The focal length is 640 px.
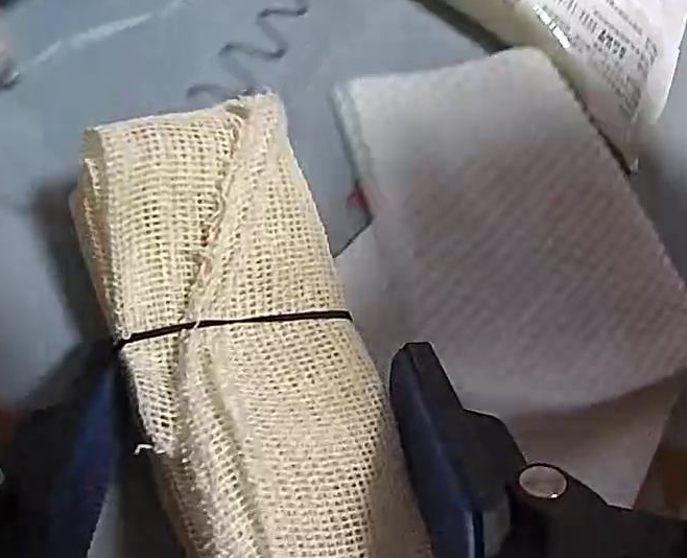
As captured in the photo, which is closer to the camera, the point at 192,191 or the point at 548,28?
the point at 192,191

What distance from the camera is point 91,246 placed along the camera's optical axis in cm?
11.3

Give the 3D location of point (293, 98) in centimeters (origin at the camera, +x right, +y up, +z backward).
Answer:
(-1.2, 4.5, -15.7)

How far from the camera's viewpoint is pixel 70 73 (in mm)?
139

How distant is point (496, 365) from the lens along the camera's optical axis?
0.508 ft

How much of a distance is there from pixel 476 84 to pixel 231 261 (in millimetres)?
103

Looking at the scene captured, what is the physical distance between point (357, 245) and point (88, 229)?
6.4 centimetres

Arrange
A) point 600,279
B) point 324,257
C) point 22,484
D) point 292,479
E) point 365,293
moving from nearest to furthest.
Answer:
point 22,484
point 292,479
point 324,257
point 365,293
point 600,279

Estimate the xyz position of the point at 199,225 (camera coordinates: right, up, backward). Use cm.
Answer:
(-2.6, 0.9, -11.3)

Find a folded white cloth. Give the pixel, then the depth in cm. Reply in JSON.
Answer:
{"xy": [515, 230], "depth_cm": 16.8}

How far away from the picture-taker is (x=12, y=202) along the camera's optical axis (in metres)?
0.126

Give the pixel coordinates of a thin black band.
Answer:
(233, 321)

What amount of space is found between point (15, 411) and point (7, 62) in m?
0.084

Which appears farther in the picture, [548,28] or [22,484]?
[548,28]

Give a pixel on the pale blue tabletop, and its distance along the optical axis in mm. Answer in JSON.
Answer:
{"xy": [160, 0], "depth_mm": 153}

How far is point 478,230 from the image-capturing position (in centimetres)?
16.4

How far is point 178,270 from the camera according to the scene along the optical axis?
0.109 meters

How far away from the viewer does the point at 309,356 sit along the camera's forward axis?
0.364 ft

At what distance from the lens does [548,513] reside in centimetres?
7.7
